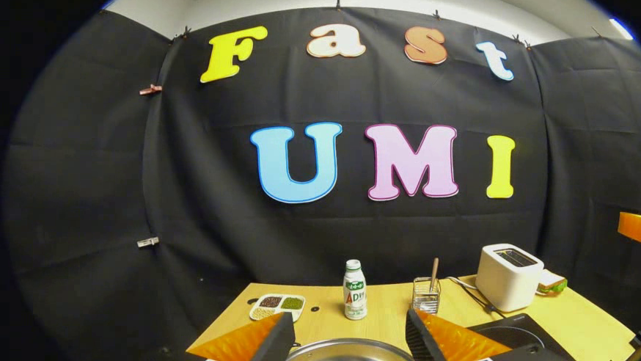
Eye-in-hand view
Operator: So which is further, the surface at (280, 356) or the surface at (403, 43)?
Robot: Farther: the surface at (403, 43)
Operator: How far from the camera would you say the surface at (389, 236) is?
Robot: Roughly 806 millimetres.
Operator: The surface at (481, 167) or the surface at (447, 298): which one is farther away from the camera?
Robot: The surface at (481, 167) is the farther one.
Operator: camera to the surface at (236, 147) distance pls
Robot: Maybe 889 millimetres.
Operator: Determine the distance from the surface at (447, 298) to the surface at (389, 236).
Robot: It comes to 332 millimetres.
